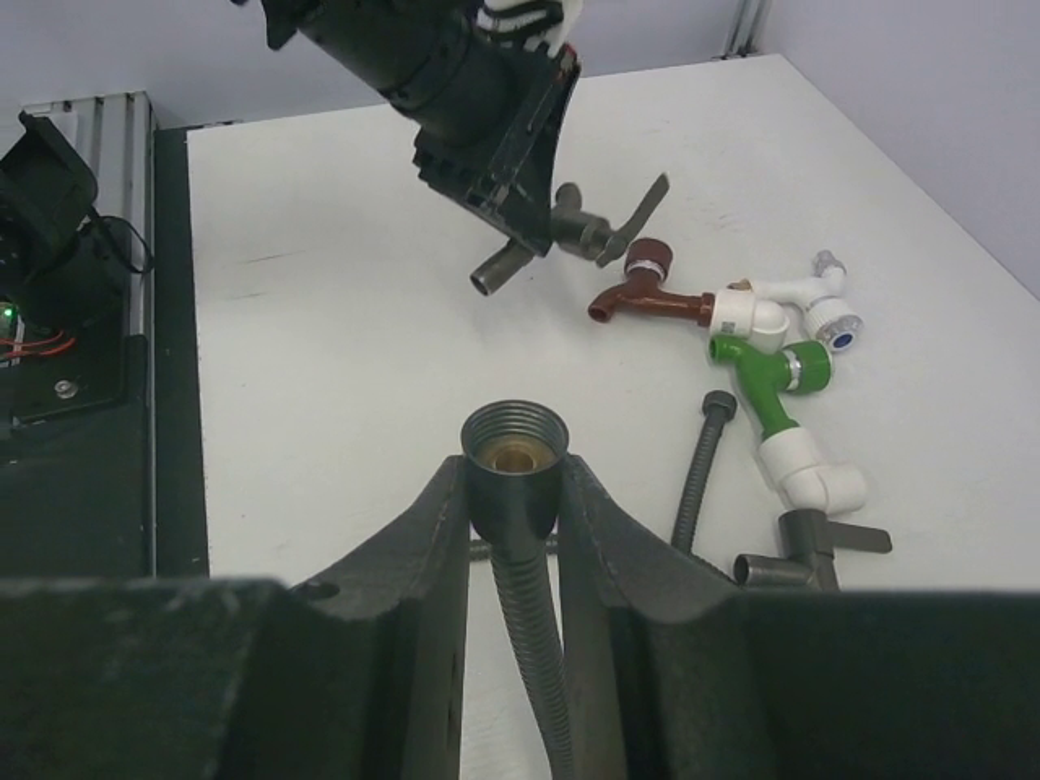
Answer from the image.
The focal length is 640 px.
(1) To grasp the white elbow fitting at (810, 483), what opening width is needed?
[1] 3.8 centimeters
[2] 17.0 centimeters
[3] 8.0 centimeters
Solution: 1
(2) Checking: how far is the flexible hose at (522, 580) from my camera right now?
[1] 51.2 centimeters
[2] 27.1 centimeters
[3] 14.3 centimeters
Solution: 3
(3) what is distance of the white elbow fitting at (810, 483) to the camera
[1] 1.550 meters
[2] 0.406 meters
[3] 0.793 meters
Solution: 2
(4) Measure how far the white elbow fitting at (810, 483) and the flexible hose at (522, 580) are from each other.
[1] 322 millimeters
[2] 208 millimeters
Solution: 1
